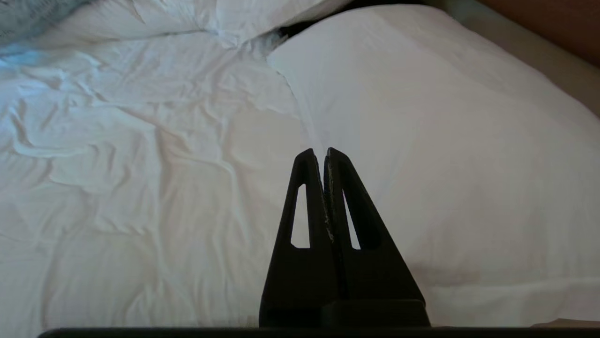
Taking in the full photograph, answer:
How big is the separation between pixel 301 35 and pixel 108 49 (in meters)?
0.770

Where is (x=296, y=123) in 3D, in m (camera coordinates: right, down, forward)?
(-0.009, -0.106, 0.673)

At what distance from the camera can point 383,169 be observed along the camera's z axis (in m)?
0.337

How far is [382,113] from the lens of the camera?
39.1 centimetres

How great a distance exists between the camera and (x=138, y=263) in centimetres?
47.6

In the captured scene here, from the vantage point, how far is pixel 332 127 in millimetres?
469

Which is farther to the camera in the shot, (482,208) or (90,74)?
(90,74)

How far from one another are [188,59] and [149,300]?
745 mm

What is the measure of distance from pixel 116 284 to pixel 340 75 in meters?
0.484

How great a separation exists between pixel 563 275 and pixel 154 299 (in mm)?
489

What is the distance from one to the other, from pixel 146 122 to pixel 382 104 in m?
0.587

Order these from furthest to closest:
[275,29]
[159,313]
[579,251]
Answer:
1. [275,29]
2. [159,313]
3. [579,251]

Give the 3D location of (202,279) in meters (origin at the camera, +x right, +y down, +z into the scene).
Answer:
(-0.148, 0.163, 0.453)

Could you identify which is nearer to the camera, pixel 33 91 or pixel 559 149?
pixel 559 149

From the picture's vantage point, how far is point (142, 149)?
2.176 feet

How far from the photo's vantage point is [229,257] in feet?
1.528

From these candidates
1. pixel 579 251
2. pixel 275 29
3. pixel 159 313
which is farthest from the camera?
pixel 275 29

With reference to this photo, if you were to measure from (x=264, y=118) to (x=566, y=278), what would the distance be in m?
0.580

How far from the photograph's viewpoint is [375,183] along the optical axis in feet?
1.094

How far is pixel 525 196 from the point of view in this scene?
0.274 m

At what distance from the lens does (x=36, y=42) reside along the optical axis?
1.087 m

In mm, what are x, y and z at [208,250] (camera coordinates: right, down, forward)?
(-147, 126, 478)

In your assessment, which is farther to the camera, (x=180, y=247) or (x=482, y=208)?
(x=180, y=247)
